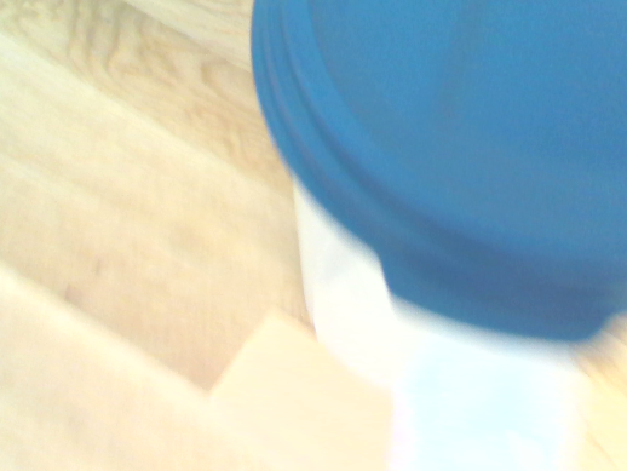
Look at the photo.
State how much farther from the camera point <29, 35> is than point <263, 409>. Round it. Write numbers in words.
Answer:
six centimetres
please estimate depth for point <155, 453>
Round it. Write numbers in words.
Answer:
thirty-three centimetres
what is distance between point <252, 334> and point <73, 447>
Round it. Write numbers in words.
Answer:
nine centimetres
